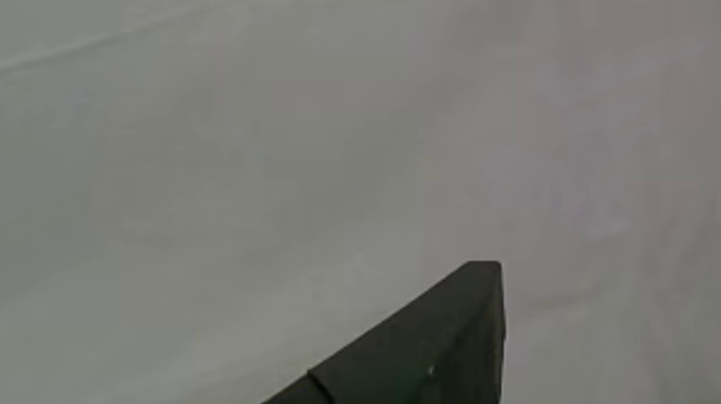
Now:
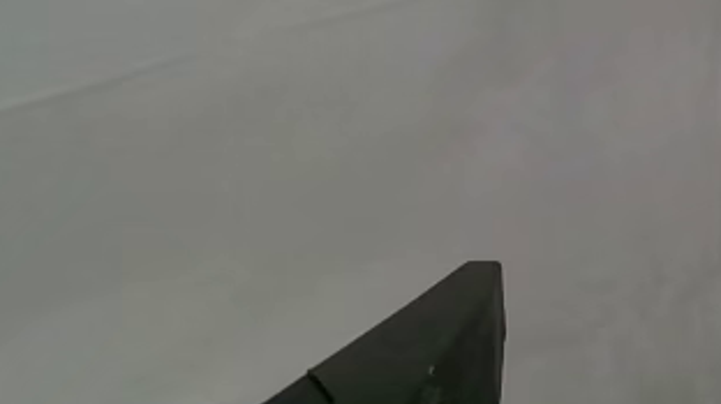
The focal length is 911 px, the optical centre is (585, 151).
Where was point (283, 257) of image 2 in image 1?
[286, 218]
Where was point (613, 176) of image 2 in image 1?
[617, 137]
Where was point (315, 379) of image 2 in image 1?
on the gripper
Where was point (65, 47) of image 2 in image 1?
[64, 7]
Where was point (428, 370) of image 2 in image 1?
on the gripper
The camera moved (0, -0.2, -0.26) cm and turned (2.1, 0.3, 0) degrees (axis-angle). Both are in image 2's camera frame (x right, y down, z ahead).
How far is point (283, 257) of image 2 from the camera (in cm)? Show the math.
Match in image 1: (286, 218)
Lens distortion: small
Without the rotation = (286, 218) rotated by (-2.1, -0.3, 0) degrees = (280, 252)
Shift in y = 252 - 257 = -5 px, too small to triangulate
Estimated depth ≈ 32.4 cm
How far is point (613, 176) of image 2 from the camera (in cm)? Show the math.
Match in image 1: (617, 137)
Lens distortion: small
Without the rotation = (617, 137) rotated by (-2.1, -0.3, 0) degrees = (612, 170)
Shift in y = 170 - 176 = -6 px, too small to triangulate
Estimated depth ≈ 34.1 cm
